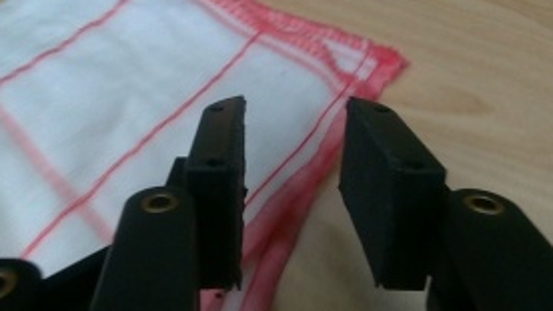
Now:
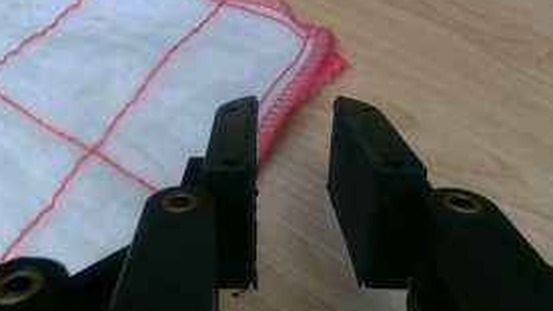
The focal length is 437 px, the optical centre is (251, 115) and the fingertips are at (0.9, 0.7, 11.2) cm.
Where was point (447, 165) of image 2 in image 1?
[528, 148]
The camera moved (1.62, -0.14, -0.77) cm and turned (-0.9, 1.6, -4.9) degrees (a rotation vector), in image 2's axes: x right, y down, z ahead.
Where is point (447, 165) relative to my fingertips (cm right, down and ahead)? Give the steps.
Same point in image 1: (528, 148)
Lens distortion: small
With the camera's turn undone = (528, 148) rotated by (0.9, -1.6, 4.9) degrees = (507, 163)
Parallax in x = 507 - 447 = 60 px
Pixels from centre = 507 - 251 = 256 px
Depth = (focal length * move right - pixels from centre * move ahead) / parallax = (437 * 1.62 - 256 * (-0.77)) / 60 = (707.94 - (-197.12)) / 60 = 905.06 / 60 = 15.1 cm
Right of the camera = (x - centre x) * depth / focal length = (447 - 251) * 15.1 / 437 = 6.8 cm
Down from the camera = (y - centre y) * depth / focal length = (165 - 115) * 15.1 / 437 = 1.7 cm
Offset = (right, down, depth) - fingertips = (6.8, 1.7, 15.1) - (0.9, 0.7, 11.2) = (5.9, 1.0, 3.9) cm
Would closing now pinch that exact spot? no
